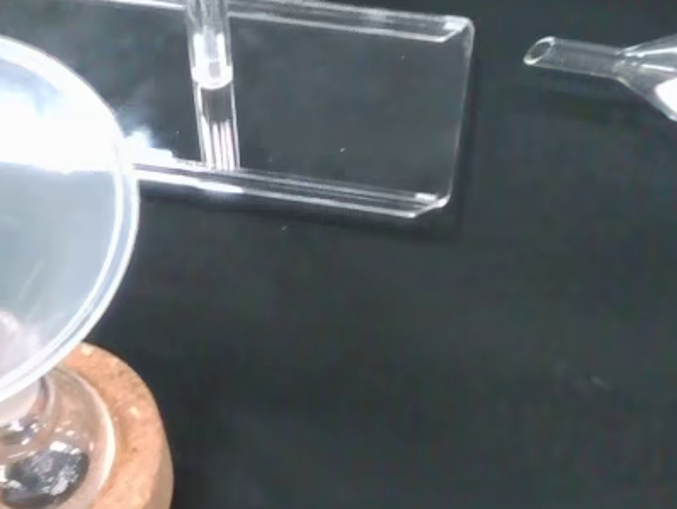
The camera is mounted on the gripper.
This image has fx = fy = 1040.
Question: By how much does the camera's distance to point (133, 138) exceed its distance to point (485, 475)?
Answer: Approx. 7.7 cm.

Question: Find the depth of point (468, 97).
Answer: Approx. 43.1 cm.

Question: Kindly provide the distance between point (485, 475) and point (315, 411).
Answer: Approx. 6.0 cm.

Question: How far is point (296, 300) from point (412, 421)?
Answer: Approx. 6.2 cm.

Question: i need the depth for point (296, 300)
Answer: Approx. 37.5 cm.

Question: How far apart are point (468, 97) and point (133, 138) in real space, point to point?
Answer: Approx. 13.6 cm.

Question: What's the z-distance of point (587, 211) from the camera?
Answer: Approx. 39.4 cm.

